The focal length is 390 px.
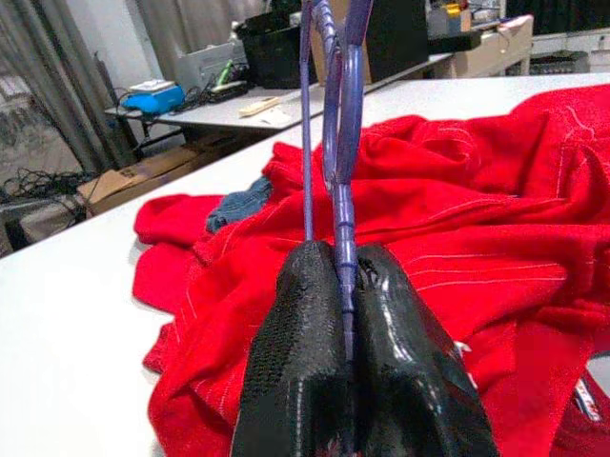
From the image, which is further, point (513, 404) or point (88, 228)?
point (88, 228)

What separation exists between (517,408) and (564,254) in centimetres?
7.2

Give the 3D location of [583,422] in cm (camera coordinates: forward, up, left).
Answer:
(17.8, -8.9, -12.8)

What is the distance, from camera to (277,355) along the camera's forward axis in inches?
2.42

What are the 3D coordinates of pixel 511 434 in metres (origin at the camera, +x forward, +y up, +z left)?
(0.161, -0.086, -0.086)

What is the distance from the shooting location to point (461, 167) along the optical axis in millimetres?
230

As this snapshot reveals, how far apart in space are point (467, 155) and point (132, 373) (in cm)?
29.5

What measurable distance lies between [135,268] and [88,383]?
13.8cm

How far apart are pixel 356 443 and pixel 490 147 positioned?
0.749ft

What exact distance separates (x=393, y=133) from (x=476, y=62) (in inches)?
48.06

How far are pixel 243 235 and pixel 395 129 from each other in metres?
0.13

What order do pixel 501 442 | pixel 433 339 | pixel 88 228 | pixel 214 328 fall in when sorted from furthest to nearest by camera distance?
pixel 88 228 → pixel 214 328 → pixel 501 442 → pixel 433 339

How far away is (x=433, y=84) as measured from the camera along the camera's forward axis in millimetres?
907

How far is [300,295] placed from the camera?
70 millimetres

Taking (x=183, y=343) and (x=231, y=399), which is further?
(x=183, y=343)

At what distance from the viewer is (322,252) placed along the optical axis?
0.272 ft

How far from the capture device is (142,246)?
0.51 m

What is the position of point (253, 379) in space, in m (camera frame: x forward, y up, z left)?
(0.062, -0.024, 0.009)

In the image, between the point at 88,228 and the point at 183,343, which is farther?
the point at 88,228

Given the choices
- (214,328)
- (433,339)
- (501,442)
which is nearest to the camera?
(433,339)

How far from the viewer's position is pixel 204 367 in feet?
0.61

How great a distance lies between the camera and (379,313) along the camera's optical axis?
6.6cm

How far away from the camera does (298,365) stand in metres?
0.06
